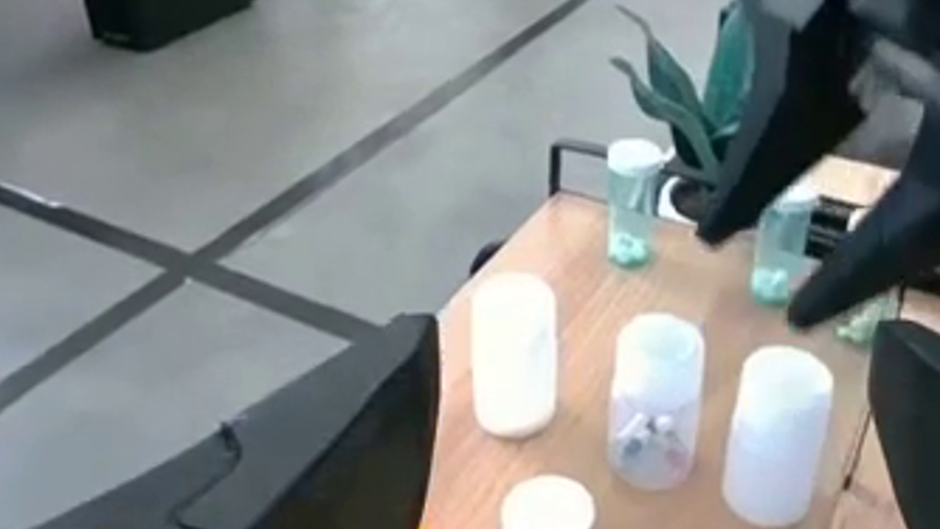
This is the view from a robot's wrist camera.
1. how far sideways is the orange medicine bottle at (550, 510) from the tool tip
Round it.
left 0.02 metres
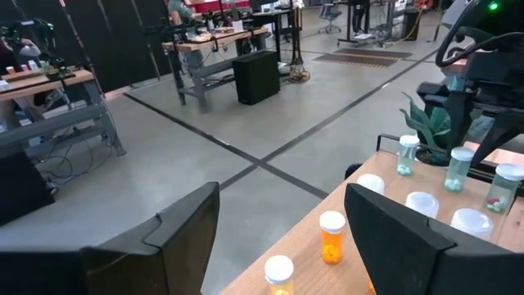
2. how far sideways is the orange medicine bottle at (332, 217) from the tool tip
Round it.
right 0.06 metres
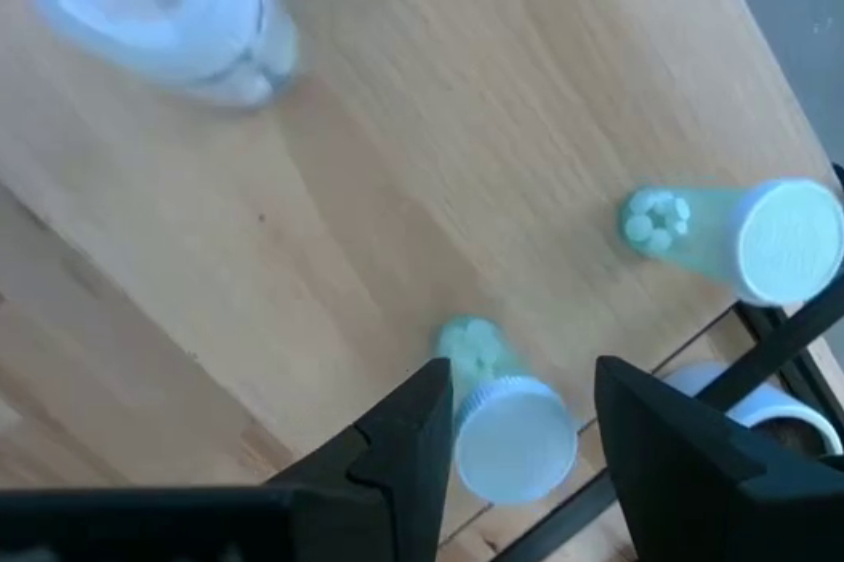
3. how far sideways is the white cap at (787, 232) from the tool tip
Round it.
right 0.05 metres
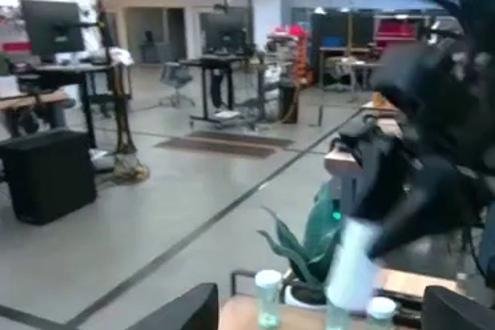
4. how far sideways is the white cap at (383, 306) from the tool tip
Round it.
right 0.08 metres
